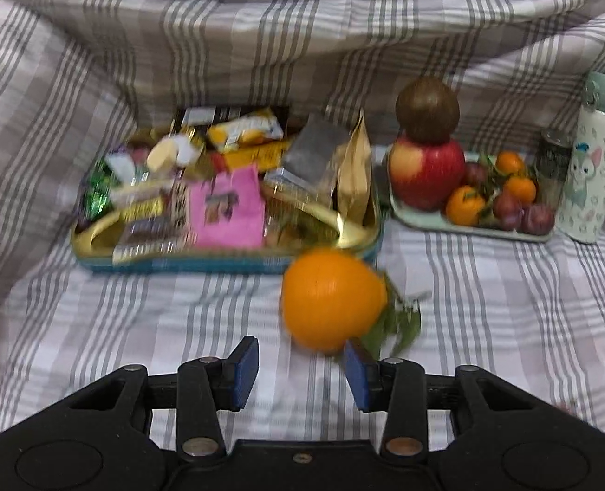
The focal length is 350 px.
Roughly how much farther back than the spot at pixel x=307, y=449 is the spot at pixel x=565, y=203, in millimetres? 246 mm.
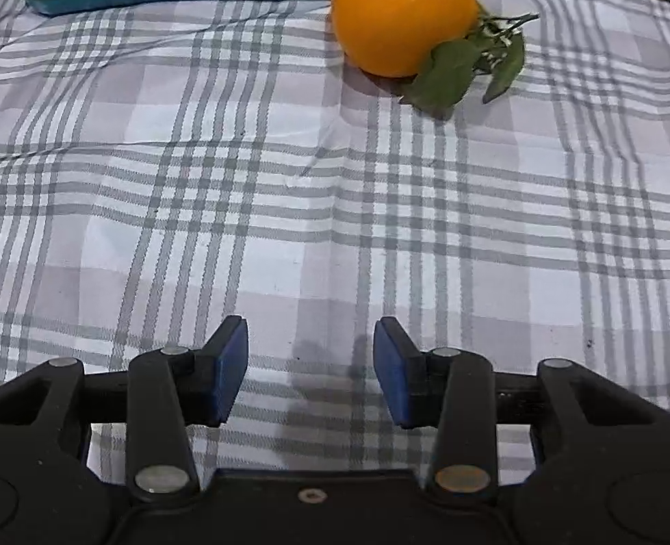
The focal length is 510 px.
Roughly how much farther back than the spot at pixel x=252, y=174 is the spot at pixel x=149, y=11, in millimetres? 36 mm.
